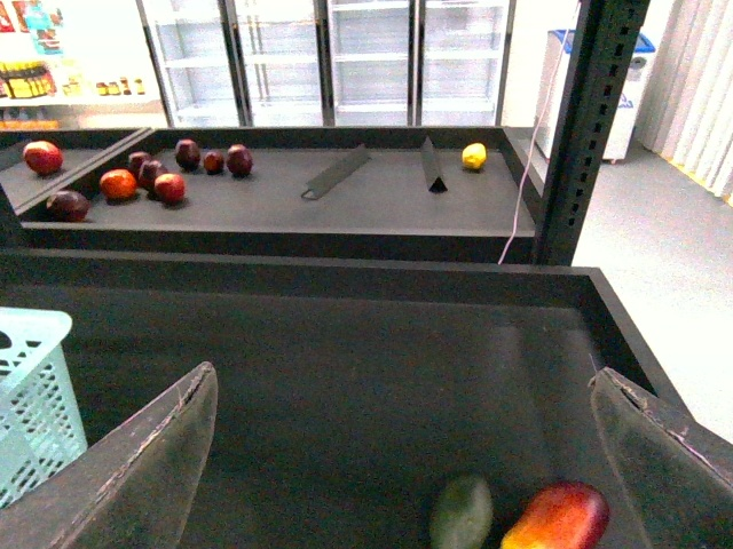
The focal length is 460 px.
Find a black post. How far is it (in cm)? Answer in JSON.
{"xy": [609, 23], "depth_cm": 57.7}
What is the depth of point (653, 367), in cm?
56.7
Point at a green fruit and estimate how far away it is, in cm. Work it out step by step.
Position in the image: (462, 517)
Edge pixels: (433, 511), (491, 511)
Apparent size = 491 - 433 = 58 px
Physical size ≈ 5.7 cm
Depth = focal length · physical size / apparent size = 460 · 5.7 / 58 = 45.2 cm
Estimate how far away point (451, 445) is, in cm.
55.3
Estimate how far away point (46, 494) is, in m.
0.064
